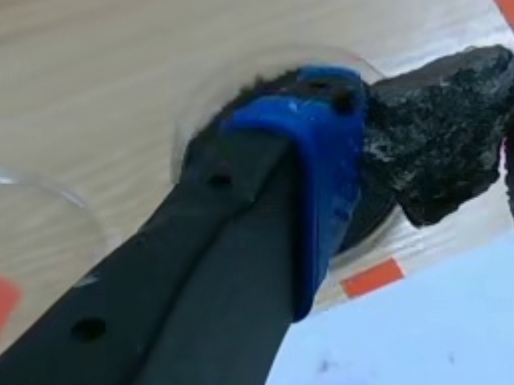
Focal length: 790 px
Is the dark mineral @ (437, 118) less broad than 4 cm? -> Yes
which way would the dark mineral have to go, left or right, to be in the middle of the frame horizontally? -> Left
